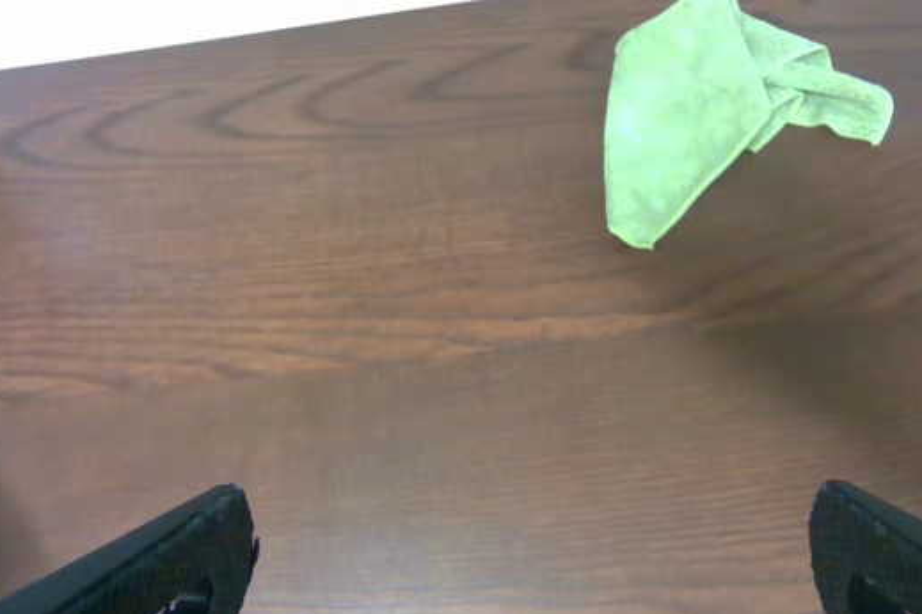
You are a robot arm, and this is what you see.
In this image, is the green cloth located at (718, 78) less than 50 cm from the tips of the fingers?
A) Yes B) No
A)

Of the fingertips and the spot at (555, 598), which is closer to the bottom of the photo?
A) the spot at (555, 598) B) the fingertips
A)

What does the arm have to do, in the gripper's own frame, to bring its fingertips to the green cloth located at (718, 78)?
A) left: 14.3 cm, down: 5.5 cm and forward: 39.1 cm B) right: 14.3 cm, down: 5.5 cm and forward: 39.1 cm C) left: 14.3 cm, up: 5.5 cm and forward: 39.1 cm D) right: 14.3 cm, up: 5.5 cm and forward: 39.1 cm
D)

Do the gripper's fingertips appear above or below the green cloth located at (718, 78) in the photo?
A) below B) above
A)

